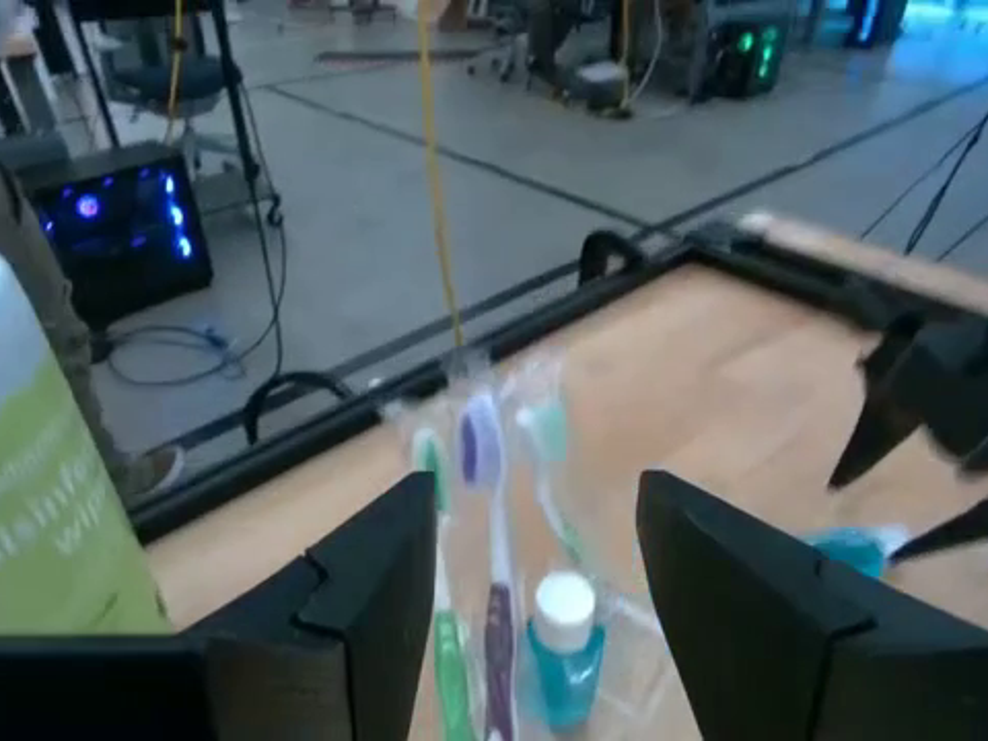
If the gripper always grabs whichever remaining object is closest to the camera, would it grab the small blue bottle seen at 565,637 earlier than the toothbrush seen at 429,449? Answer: Yes
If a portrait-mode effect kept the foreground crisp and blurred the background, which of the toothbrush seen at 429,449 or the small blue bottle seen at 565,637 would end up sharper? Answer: The small blue bottle
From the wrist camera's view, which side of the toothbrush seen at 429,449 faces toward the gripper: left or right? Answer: Right
